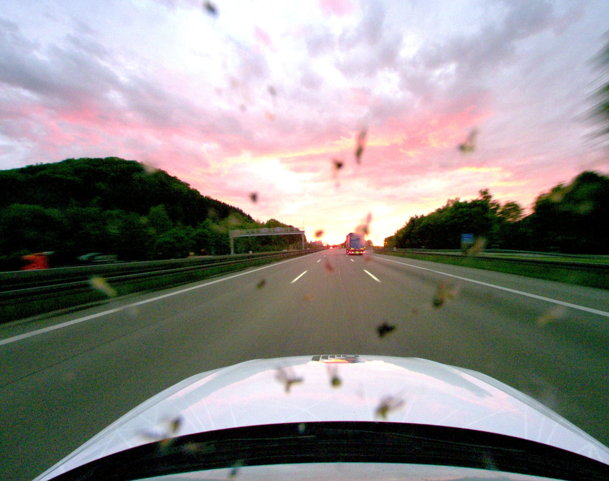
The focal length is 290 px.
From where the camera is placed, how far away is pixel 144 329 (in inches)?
232

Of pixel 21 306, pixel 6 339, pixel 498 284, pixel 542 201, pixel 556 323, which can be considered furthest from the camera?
pixel 542 201

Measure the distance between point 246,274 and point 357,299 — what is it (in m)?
11.1

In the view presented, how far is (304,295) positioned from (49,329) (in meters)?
5.91

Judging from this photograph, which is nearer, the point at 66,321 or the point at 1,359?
the point at 1,359

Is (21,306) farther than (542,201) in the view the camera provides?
No

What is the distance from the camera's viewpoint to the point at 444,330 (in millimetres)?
4888

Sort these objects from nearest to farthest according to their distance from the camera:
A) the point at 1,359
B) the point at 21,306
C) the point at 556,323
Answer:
the point at 1,359 → the point at 556,323 → the point at 21,306

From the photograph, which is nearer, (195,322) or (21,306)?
(195,322)

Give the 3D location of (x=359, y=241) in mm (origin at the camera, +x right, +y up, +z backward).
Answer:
(9759, -263, -49990)

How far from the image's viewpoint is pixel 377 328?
5.23m

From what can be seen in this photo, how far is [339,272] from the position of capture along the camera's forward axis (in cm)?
1735

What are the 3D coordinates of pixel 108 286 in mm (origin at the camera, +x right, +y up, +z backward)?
(-6080, -1446, -9757)

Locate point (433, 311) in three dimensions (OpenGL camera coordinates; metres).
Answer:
(2.93, -1.60, -6.29)

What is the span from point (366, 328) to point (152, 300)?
6.96 meters

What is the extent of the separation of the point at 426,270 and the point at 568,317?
11.9 m

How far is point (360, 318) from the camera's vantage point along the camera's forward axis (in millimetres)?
6029

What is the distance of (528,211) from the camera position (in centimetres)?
4533

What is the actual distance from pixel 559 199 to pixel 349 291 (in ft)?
159

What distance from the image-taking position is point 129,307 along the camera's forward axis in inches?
328

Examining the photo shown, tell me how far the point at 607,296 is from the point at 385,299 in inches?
244

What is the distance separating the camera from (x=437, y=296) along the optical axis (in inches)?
327

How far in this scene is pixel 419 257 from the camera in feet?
103
